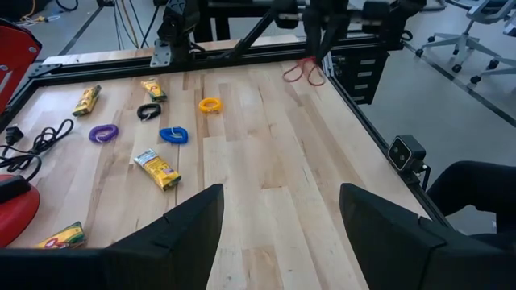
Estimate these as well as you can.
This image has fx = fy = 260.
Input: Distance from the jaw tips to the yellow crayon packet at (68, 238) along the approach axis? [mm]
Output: 175
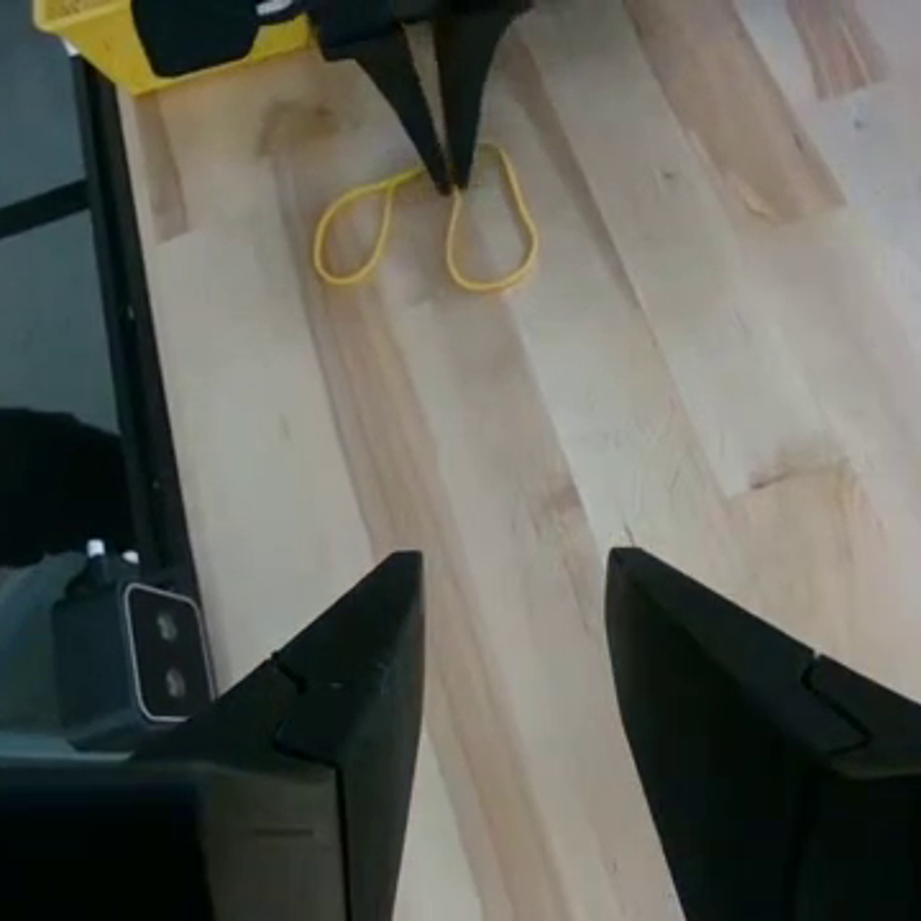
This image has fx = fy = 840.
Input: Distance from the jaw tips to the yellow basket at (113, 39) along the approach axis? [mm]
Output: 294
